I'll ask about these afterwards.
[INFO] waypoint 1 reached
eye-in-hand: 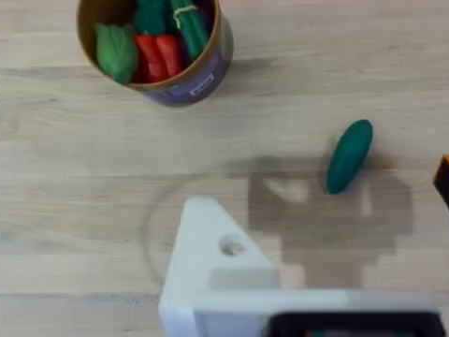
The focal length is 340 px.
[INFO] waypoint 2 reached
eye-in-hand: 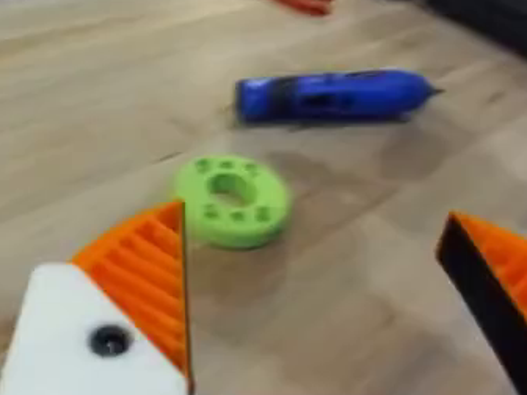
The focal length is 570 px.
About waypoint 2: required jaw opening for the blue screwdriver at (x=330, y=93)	1.9 inches
